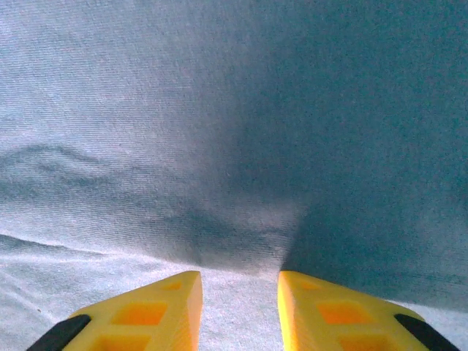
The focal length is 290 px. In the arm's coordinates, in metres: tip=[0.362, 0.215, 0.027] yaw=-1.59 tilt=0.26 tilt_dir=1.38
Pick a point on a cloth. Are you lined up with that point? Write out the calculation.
Cloth: pixel (238, 140)
Where the gripper would land: (248, 257)
Error right in the picture ≈ -0.004 m
Error up in the picture ≈ 0.044 m
Picture right, in the arm's axes = (cos(yaw), sin(yaw)) = (cos(-1.59), sin(-1.59)) = (-0.019, -1.000)
Picture up, in the arm's axes = (-sin(yaw), cos(yaw)) = (1.000, -0.019)
Move = error right × picture right + error up × picture up = -0.004 × (-0.019, -1.000) + 0.044 × (1.000, -0.019) = (0.044, 0.003) m
Goal = tip + move = (0.362, 0.215) + (0.044, 0.003) = (0.406, 0.218) m
Distance to move = √(0.044² + 0.003²) = 0.044 m
Lined up (within 0.02 m)? 0.044 ≥ 0.02, so no
